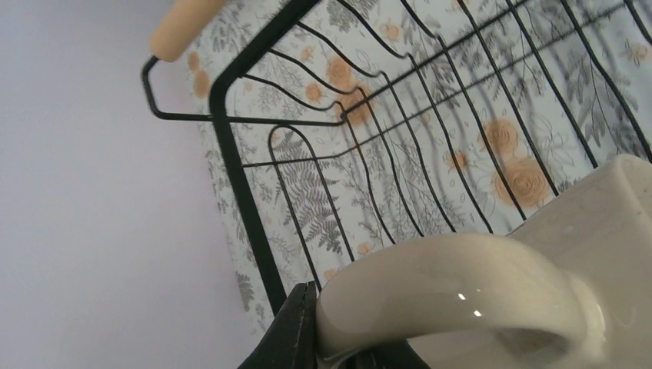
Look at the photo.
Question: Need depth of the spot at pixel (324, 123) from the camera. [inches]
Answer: 15in, roughly.

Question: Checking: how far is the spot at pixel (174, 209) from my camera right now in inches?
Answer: 17in from the camera.

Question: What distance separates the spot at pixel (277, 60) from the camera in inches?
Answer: About 16in.

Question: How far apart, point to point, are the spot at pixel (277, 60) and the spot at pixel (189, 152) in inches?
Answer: Somewhere around 8in.

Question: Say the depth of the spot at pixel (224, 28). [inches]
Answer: 18in.

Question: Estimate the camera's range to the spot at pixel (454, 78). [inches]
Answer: I'd estimate 11in.

